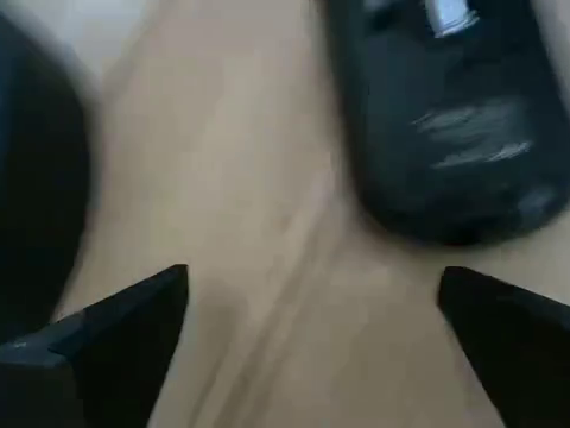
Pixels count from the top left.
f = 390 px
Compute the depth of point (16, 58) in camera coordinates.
13.1cm

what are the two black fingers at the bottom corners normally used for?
gripping and picking things up

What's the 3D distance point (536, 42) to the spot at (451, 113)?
3.5cm

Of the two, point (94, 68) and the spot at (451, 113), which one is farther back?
point (94, 68)

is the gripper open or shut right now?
it's open, with a wide gap between its fingers.

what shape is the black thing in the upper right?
it's longish with rounded corners at its lower end.

